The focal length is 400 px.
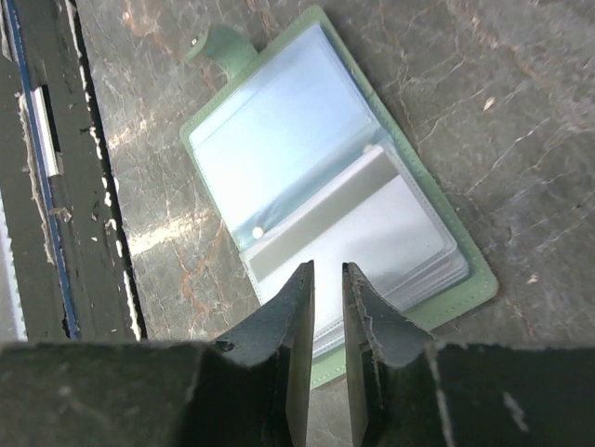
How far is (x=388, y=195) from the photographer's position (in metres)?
0.165

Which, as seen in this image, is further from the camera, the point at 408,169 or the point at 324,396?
the point at 324,396

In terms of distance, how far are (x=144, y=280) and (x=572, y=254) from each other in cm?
23.0

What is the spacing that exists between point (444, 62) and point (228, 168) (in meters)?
0.117

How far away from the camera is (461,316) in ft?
0.534

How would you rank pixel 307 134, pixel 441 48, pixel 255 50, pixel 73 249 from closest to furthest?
pixel 441 48 → pixel 307 134 → pixel 255 50 → pixel 73 249

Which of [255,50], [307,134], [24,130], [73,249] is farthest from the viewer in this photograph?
[24,130]

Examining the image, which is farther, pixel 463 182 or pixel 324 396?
pixel 324 396

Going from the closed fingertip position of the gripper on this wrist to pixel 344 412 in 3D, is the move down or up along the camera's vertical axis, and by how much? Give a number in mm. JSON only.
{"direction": "down", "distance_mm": 72}

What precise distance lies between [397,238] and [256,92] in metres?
0.106

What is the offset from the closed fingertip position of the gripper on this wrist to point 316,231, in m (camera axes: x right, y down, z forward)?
(-0.002, -0.014, 0.034)

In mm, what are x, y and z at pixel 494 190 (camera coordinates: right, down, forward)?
(80, -13, 157)

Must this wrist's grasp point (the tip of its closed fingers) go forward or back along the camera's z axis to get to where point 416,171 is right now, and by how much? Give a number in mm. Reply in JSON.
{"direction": "forward", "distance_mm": 22}

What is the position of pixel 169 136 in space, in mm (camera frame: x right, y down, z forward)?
(-76, -52, 249)

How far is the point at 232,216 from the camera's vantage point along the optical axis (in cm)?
21.2

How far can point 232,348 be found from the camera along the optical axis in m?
0.073

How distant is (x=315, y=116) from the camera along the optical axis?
18.8 cm

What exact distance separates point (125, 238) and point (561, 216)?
0.245 meters

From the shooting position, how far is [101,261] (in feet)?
0.910

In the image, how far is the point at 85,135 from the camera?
28.7 cm

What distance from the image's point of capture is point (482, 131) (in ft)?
0.524

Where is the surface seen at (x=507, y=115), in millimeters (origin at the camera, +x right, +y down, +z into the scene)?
(85, -43, 155)

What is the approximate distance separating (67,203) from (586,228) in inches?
12.25

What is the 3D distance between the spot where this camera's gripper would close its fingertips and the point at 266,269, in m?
0.054

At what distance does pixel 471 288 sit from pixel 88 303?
0.812 ft

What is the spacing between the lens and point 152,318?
0.254 metres

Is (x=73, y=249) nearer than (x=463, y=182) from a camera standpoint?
No
